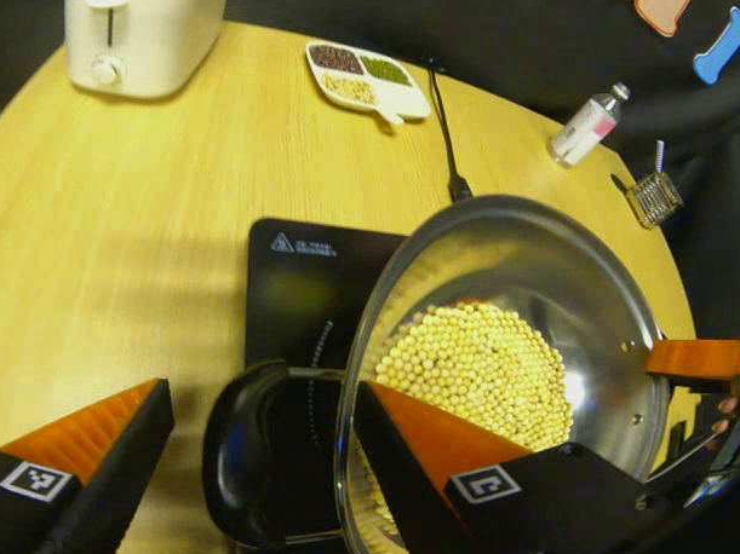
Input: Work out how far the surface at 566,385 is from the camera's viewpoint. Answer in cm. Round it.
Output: 27
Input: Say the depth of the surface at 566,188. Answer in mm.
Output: 573
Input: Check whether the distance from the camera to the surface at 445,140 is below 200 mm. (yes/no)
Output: no
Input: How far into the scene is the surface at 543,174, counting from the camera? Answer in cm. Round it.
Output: 55
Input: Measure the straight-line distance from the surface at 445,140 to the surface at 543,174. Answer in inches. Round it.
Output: 8
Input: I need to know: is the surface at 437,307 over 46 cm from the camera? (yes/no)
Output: no
